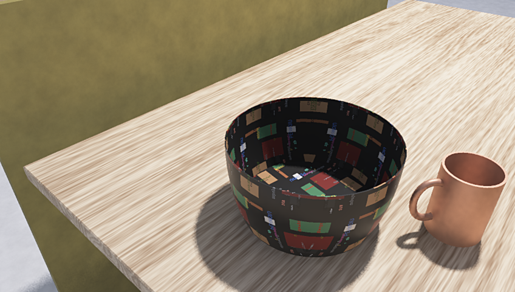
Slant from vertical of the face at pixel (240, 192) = 5°
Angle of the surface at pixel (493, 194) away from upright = 0°
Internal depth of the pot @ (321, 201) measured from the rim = 11 cm
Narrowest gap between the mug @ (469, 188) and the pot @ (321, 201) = 2 cm
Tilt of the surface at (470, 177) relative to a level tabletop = 90°
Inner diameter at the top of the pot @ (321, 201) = 24 cm
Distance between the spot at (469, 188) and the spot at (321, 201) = 19 cm
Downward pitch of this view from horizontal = 34°
